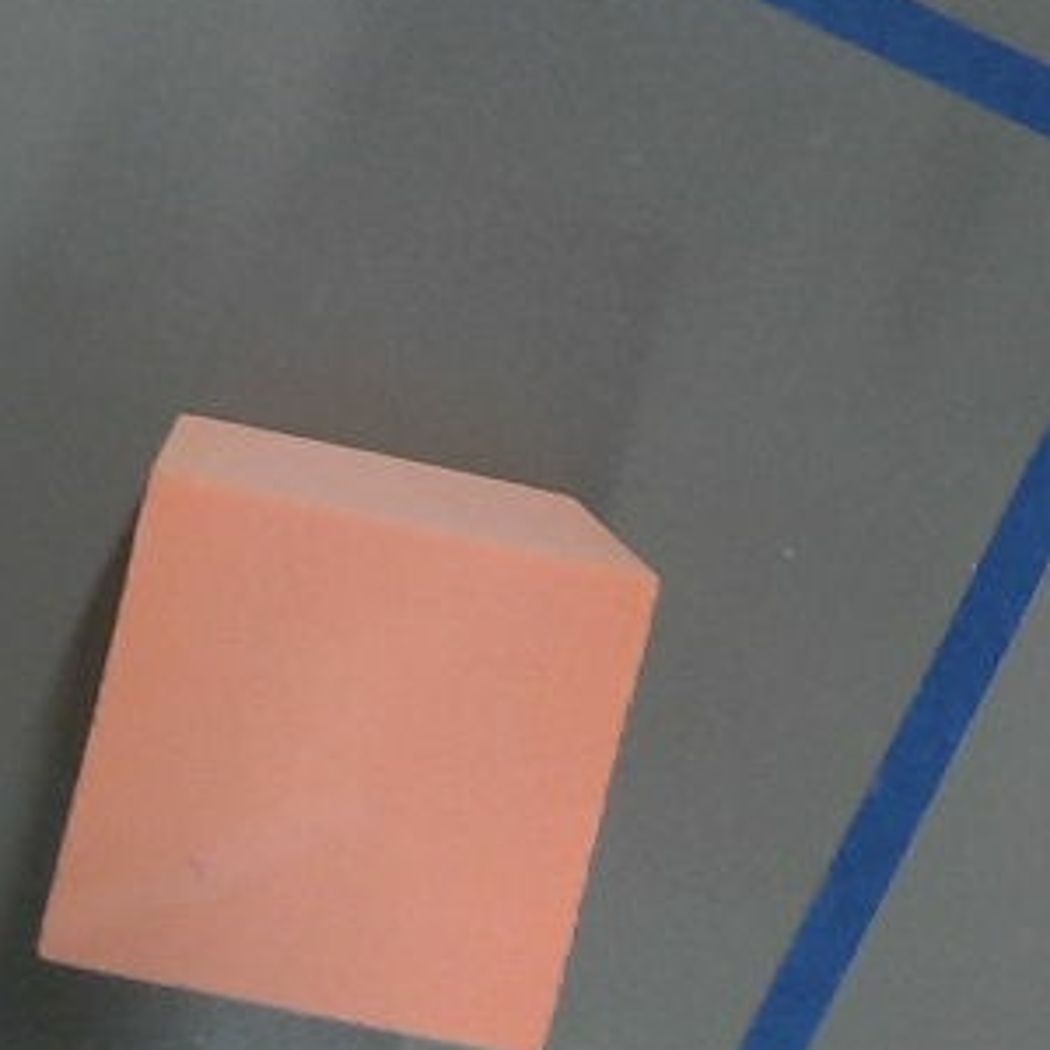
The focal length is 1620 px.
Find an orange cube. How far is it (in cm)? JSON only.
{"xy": [372, 670], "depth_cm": 19.3}
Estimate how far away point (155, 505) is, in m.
0.193
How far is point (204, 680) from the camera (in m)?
0.193
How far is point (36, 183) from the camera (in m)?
0.250
